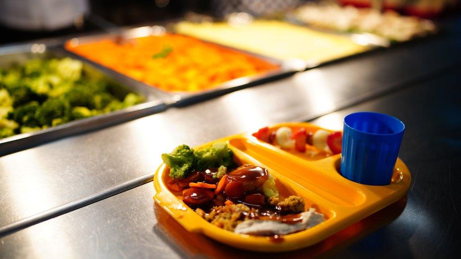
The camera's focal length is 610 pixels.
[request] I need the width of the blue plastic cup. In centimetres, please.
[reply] 6.2 centimeters
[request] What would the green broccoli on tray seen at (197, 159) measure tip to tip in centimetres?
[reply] 8.1 centimeters
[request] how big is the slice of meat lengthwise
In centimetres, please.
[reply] 9.1 centimeters
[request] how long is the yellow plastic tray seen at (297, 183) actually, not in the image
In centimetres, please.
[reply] 27.9 centimeters
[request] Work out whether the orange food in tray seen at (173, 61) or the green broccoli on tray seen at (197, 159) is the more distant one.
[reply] the orange food in tray
